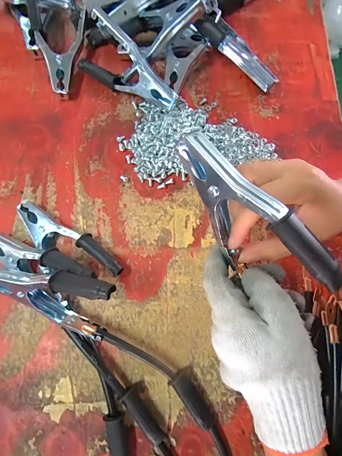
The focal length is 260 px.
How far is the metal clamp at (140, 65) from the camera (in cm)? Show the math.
Edges: (91, 11), (170, 108)
Physical size ≈ 16.3 cm
Apparent size = √((170 - 91)² + (108 - 11)²) = 125 px
Depth = focal length · physical size / apparent size = 260 · 16.3 / 125 = 33.9 cm
